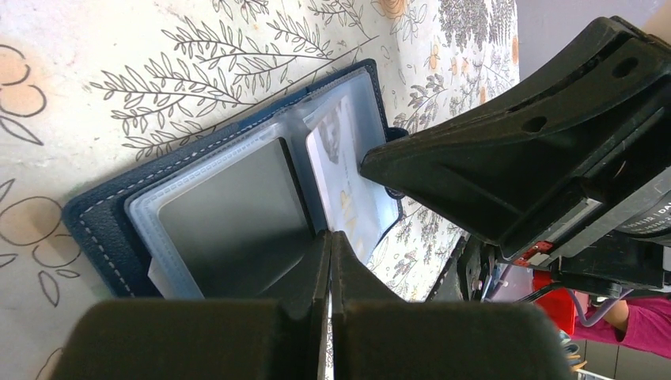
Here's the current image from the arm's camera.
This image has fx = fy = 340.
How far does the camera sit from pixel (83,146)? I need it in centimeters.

9.1 centimeters

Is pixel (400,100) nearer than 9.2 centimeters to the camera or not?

no

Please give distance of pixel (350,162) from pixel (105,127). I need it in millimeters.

104 millimeters

